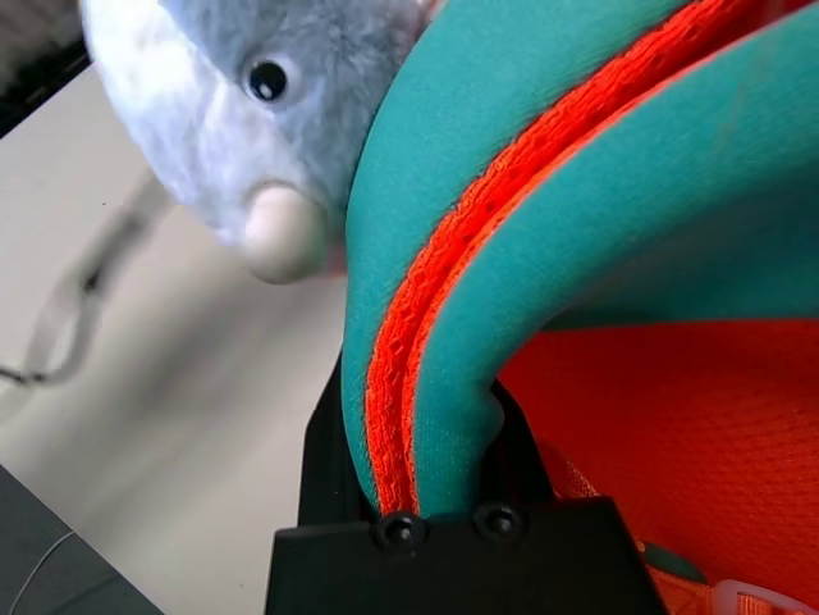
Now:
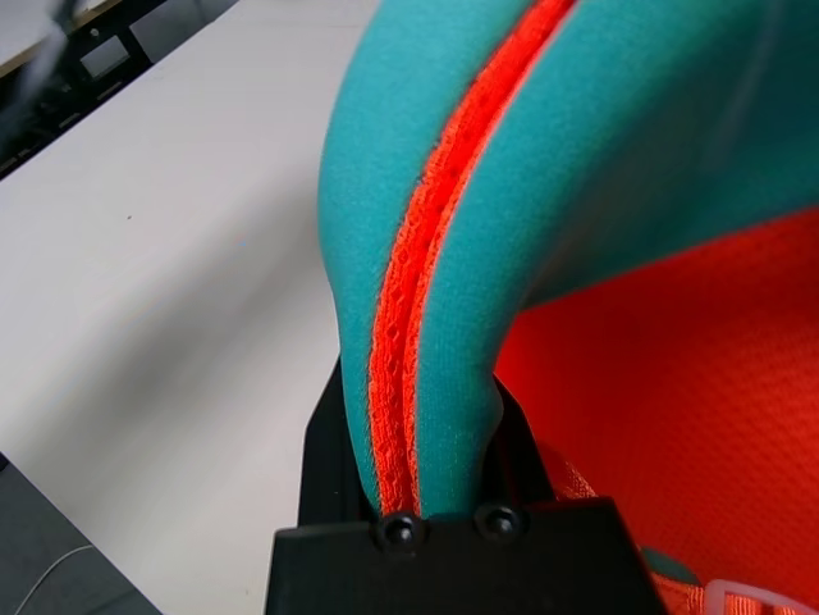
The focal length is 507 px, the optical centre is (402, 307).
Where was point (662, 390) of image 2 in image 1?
[670, 417]
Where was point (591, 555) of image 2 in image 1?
on the gripper
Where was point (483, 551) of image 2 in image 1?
on the gripper
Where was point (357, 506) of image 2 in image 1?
on the gripper
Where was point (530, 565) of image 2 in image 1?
on the gripper
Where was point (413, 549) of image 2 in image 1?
on the gripper
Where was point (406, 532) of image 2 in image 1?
on the gripper
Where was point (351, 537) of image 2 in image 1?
on the gripper
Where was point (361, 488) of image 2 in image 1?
on the gripper
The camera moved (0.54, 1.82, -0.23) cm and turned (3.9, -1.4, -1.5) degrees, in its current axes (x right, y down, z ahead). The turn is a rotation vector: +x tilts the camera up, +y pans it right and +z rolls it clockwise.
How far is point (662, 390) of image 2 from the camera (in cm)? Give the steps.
In image 1: (670, 417)
Lens distortion: small
With the camera's turn undone = (670, 417) rotated by (-3.9, 1.4, 1.5) degrees = (688, 463)
Parallax in y = 463 - 390 = 73 px
Pixels from centre = 463 - 307 = 156 px
Depth = (focal length * move down - pixels from centre * move ahead) / parallax = (507 * 1.82 - 156 * (-0.23)) / 73 = (922.74 - (-35.88)) / 73 = 958.62 / 73 = 13.1 cm
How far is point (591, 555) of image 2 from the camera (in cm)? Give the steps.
In image 1: it moves with the camera, so can't triangulate
Estimated depth ~ 6.3 cm
